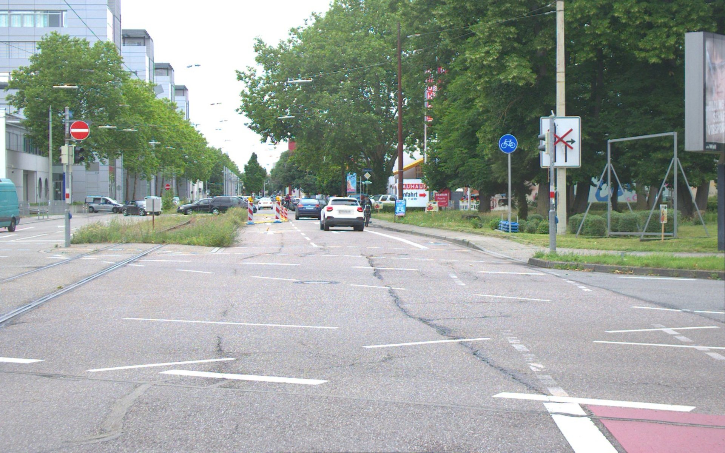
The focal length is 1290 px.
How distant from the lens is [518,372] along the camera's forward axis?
37.2 feet

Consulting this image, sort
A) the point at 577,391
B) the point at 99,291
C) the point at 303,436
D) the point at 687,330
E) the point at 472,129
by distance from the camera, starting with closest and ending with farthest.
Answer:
the point at 303,436, the point at 577,391, the point at 687,330, the point at 99,291, the point at 472,129

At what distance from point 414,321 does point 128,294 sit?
6.21 meters

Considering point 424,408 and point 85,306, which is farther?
point 85,306

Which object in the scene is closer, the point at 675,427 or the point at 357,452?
the point at 357,452

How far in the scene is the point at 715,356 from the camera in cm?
1236

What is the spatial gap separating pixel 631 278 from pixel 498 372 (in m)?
13.9

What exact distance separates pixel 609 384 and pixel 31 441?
477 cm

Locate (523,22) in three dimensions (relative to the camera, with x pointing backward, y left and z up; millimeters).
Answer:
(-61430, -7778, 9419)

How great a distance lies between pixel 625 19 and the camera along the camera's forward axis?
188 feet

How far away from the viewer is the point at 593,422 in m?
8.70

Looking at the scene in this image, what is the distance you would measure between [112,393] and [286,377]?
1.57 metres

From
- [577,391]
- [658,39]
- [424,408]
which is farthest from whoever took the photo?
[658,39]

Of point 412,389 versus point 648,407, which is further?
point 412,389

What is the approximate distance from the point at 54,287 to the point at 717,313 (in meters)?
10.9

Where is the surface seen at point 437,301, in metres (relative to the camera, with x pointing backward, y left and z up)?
(-19.09, -1.14, -1.16)

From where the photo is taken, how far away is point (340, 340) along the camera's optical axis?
13.8 metres

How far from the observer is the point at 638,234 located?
3919 cm

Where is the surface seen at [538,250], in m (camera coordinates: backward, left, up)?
(-35.68, -4.91, -0.78)

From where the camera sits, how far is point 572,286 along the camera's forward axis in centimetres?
2240

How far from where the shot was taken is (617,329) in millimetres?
14949

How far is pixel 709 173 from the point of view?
57578 millimetres

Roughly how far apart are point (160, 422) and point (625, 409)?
3.29 metres
